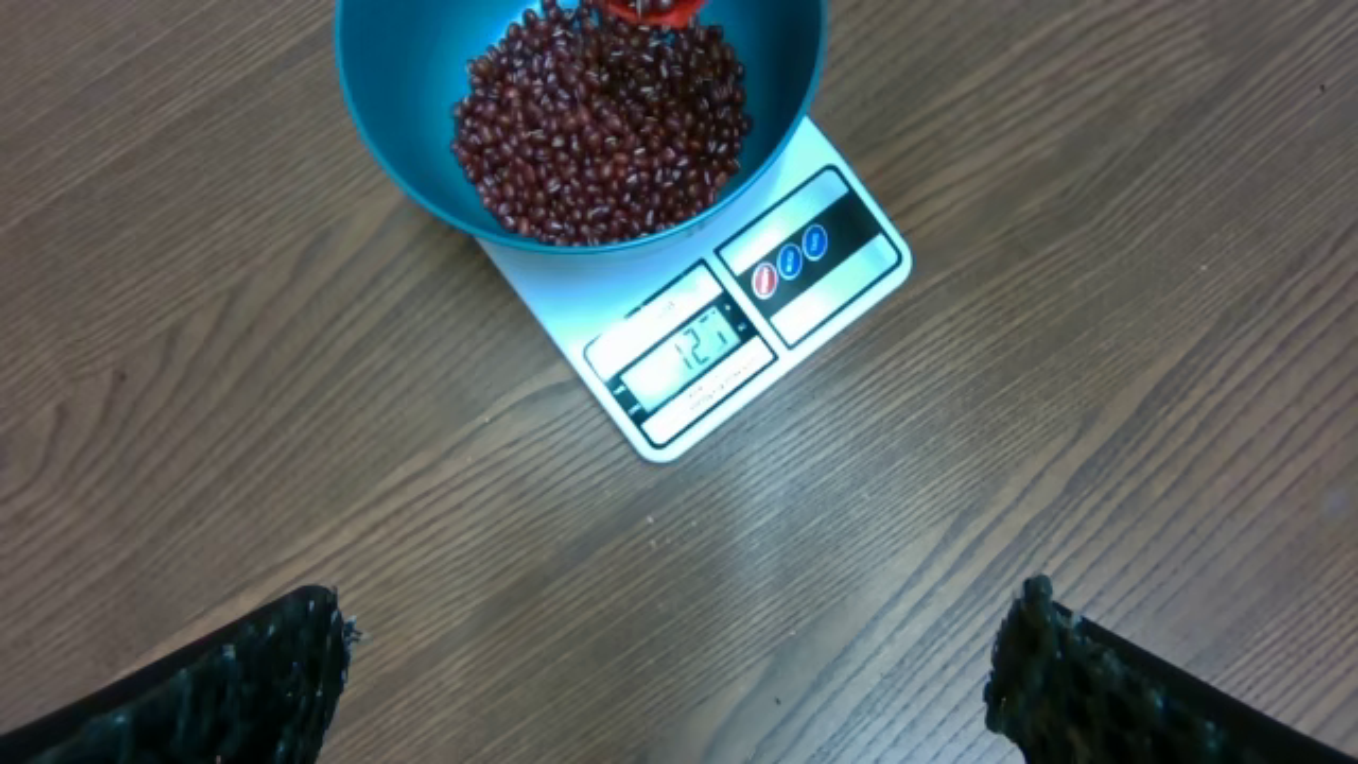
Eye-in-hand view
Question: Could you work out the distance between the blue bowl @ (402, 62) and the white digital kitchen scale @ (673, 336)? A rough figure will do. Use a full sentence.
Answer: The straight-line distance between the blue bowl @ (402, 62) and the white digital kitchen scale @ (673, 336) is 151 mm.

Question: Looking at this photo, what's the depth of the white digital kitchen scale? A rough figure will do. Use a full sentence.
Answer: The z-distance from the camera to the white digital kitchen scale is 302 mm.

